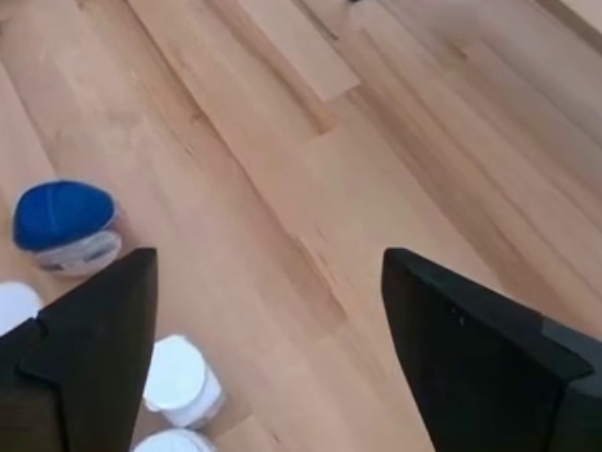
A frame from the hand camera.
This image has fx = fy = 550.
- Quick one: left or right to back the gripper off from the white cap near column 10, row 304?
A: left B: right
- B: right
- For the white cap near column 10, row 304 to reach the location of the blue cap near column 63, row 207, what distances along the camera's left/right, up/down and forward/back are needed?
A: right 0.034 m / down 0.063 m / back 0.000 m B: left 0.034 m / up 0.063 m / back 0.000 m C: right 0.034 m / up 0.063 m / back 0.000 m D: left 0.034 m / down 0.063 m / back 0.000 m
- C: right 0.034 m / up 0.063 m / back 0.000 m
